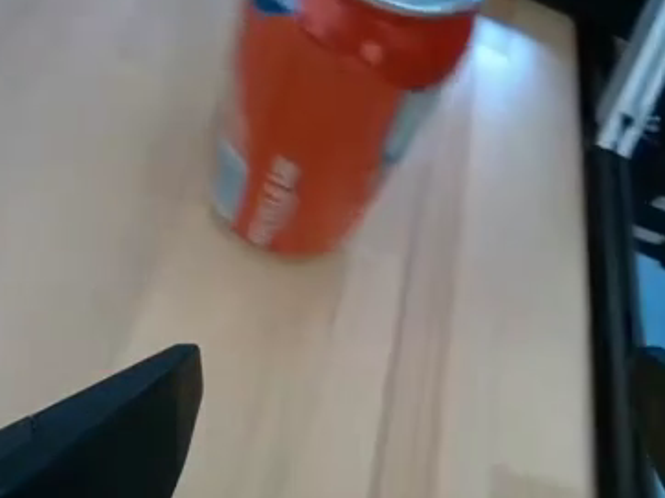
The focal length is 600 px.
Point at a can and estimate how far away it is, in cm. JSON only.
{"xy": [362, 0], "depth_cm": 14.6}
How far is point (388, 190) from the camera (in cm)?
27.0
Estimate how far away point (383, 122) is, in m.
0.176
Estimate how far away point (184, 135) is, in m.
0.246
